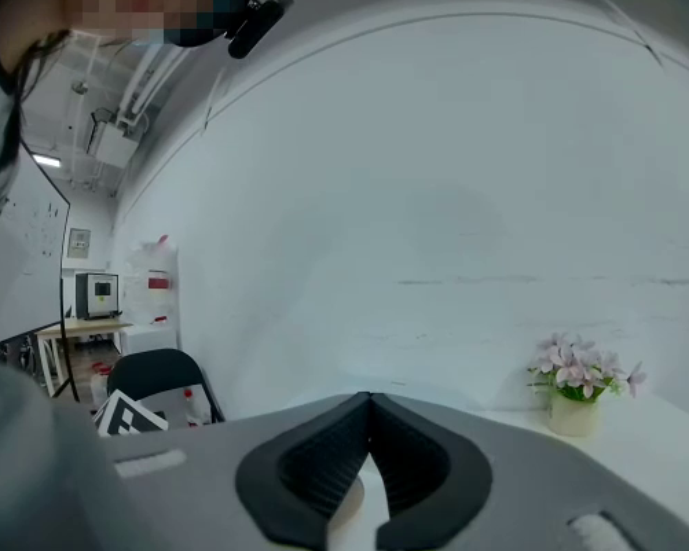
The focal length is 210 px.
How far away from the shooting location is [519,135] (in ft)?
1.195

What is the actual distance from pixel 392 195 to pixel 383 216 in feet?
0.192

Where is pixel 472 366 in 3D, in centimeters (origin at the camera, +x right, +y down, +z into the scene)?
(28.4, 20.2, 38.6)

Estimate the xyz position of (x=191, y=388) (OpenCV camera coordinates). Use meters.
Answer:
(-0.710, 0.488, 0.772)

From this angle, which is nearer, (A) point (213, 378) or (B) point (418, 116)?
(B) point (418, 116)

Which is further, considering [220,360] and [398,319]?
[220,360]

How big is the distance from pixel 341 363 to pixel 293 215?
462mm

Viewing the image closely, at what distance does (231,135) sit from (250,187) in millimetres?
418

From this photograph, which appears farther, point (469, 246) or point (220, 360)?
point (220, 360)

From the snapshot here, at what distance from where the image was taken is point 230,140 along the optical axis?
0.874 metres

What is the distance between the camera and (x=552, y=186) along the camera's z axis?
0.328 m

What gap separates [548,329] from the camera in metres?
0.316

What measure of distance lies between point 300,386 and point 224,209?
2.468 feet

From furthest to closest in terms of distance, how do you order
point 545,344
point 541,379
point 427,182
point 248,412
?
point 248,412
point 427,182
point 545,344
point 541,379

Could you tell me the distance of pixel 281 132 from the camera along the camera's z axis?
71.0 centimetres

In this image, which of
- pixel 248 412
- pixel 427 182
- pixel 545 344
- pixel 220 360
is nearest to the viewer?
pixel 545 344

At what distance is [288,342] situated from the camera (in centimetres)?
61.8

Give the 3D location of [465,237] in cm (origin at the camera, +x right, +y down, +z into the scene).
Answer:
(26.8, -9.1, 41.9)

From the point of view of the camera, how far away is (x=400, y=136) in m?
0.503

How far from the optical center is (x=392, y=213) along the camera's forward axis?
50.0 cm

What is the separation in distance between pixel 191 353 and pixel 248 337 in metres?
0.515

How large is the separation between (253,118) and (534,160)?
105.8 centimetres

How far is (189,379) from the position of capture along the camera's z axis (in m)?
0.768
